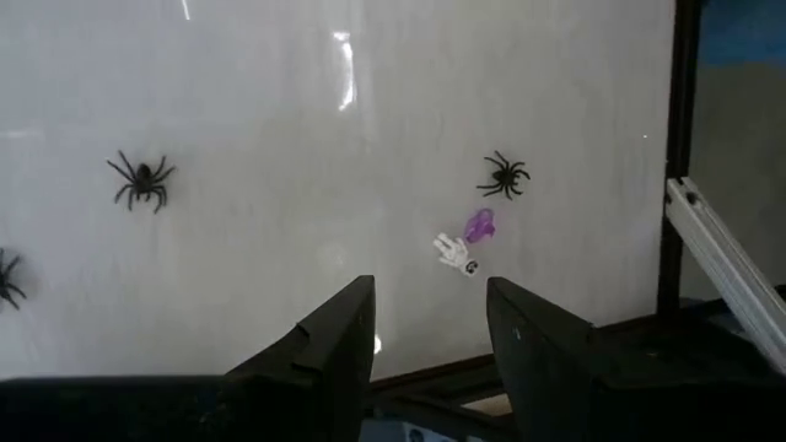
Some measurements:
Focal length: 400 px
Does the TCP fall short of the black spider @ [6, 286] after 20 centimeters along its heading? Nope
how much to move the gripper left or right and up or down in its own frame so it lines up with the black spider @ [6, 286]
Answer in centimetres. 21.3 centimeters left, 4.5 centimeters down
